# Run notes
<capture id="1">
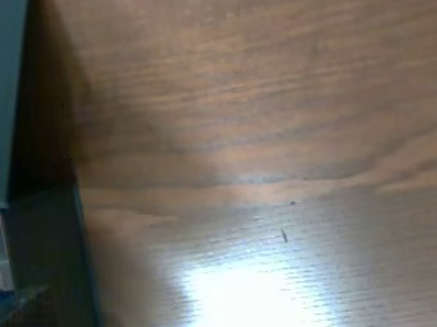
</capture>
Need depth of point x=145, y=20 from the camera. 34.6 cm
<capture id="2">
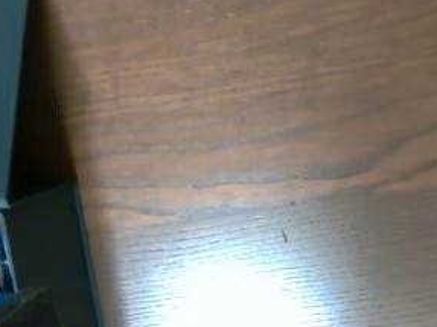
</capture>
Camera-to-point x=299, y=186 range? 34.1 cm
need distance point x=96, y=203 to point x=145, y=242 4.5 cm
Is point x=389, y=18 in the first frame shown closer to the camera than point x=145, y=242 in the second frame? Yes
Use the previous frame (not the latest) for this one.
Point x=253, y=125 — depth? 34.1 cm
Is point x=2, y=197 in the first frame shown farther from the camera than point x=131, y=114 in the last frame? No
